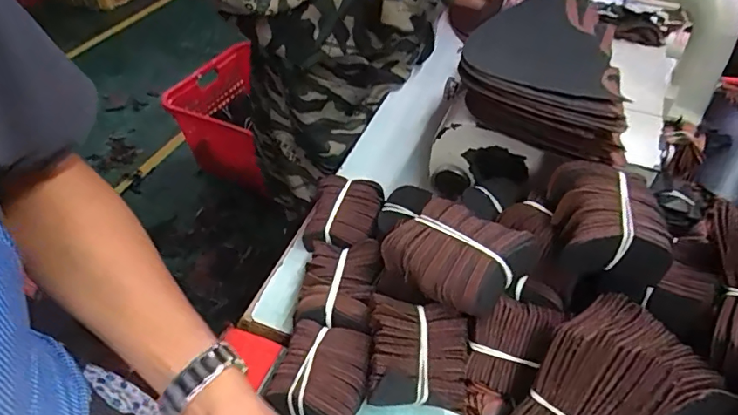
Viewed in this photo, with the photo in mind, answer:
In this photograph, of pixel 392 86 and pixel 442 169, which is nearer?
pixel 442 169

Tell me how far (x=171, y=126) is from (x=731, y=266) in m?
2.033

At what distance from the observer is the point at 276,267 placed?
597 millimetres

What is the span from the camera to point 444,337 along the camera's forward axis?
430 millimetres

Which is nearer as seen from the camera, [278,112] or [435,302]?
[435,302]

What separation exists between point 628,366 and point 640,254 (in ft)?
0.294

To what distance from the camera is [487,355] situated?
1.454ft

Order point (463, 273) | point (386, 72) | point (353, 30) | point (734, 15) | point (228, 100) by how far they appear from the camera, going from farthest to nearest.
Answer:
point (228, 100)
point (386, 72)
point (353, 30)
point (734, 15)
point (463, 273)

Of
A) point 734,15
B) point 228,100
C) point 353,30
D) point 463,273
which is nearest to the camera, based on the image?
point 463,273

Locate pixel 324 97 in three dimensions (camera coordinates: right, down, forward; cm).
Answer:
(-6.9, -17.0, 79.7)

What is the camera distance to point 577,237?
405mm

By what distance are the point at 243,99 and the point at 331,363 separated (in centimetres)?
163.3

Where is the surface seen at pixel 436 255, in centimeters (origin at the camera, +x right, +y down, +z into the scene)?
(5.6, 3.9, 42.8)

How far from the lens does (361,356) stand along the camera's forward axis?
45.2 centimetres

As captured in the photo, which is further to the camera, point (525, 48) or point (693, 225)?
point (525, 48)

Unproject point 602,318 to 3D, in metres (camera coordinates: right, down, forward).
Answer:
(0.174, 0.083, 0.387)

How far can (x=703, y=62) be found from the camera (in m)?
0.582

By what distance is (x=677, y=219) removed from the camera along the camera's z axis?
19.40 inches

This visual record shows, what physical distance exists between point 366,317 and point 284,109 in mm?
472

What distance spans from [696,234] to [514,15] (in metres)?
0.284

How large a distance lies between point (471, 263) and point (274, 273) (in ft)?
0.869

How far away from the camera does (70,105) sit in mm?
322

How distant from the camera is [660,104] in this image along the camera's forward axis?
22.18 inches
